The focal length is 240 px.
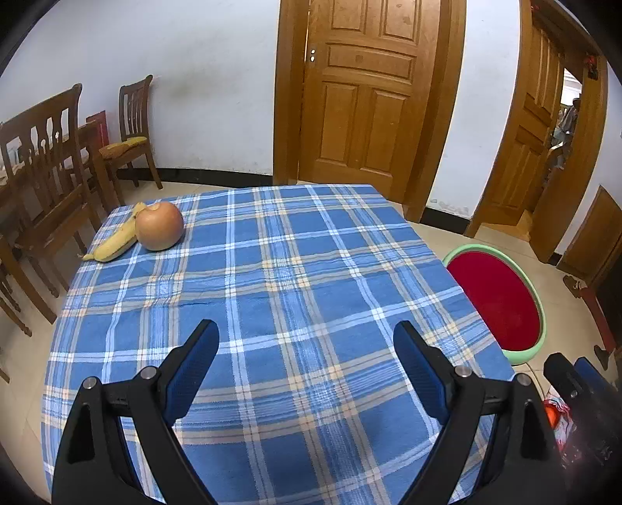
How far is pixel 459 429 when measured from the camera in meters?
0.04

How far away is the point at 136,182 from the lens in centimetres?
159.7

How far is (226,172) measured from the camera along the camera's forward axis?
1509mm

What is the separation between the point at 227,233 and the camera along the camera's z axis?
33.3 centimetres

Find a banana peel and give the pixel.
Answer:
[115, 242]

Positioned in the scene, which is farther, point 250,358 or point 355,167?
point 355,167

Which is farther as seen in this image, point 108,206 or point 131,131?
point 131,131

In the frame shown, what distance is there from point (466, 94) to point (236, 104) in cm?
130.9

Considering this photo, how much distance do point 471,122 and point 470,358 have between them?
1.30 meters

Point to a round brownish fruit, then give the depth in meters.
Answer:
(159,226), 0.263 meters

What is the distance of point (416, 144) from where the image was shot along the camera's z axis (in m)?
1.28

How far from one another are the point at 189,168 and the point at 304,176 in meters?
0.87

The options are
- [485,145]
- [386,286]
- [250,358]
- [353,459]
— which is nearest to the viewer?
[353,459]

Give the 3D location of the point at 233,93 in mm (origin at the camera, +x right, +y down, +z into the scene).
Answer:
(-444, -976, 1125)

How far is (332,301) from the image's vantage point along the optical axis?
0.843 ft

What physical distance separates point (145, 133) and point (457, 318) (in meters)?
1.91

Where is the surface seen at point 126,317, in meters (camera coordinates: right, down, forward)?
(-0.207, 0.068, 0.209)

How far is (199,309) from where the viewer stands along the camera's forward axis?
0.23 meters

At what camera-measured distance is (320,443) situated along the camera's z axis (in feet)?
0.49

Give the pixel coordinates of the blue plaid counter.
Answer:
[295,272]
